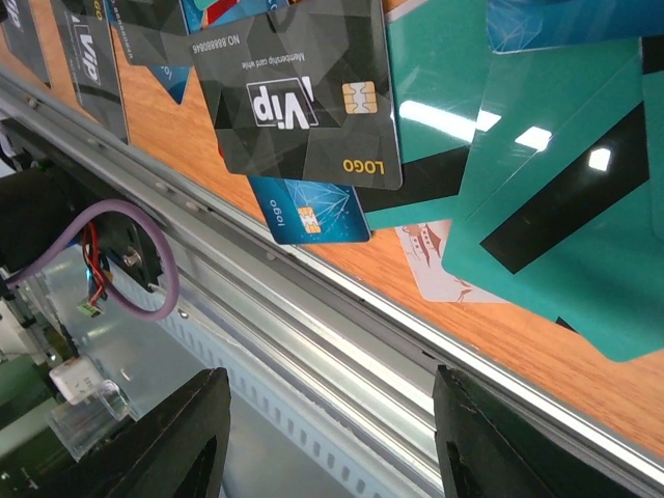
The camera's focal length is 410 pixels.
depth reading for the black VIP credit card near column 294, row 77	127 millimeters.
EE-frame vertical error the black VIP credit card near column 294, row 77	Up 64 millimeters.
the black VIP credit card near column 294, row 77 lateral side	Left.
